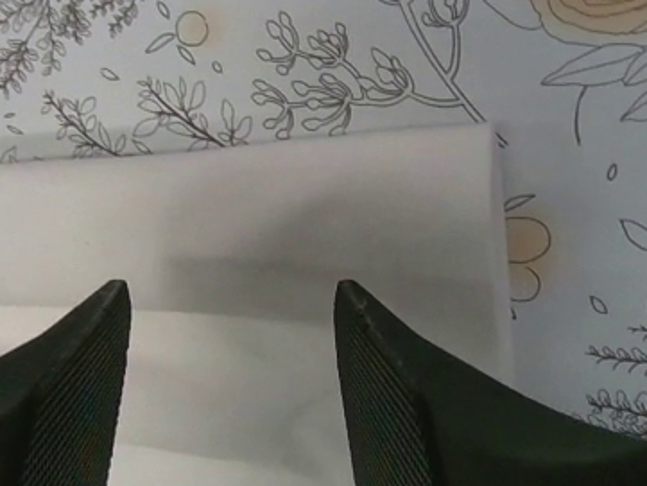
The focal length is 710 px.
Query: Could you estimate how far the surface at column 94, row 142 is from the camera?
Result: The camera is 19.0 centimeters from the surface at column 94, row 142.
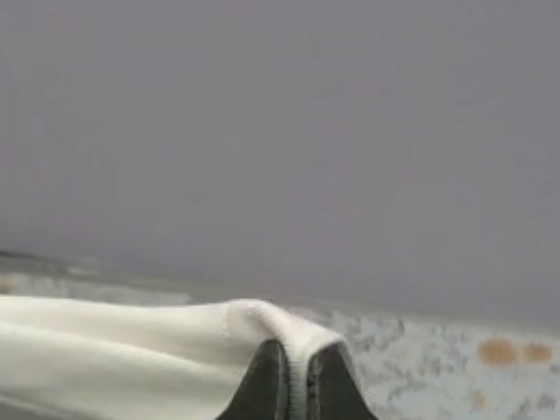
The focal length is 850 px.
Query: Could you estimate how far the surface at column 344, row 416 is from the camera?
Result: The camera is 10.3 centimeters from the surface at column 344, row 416.
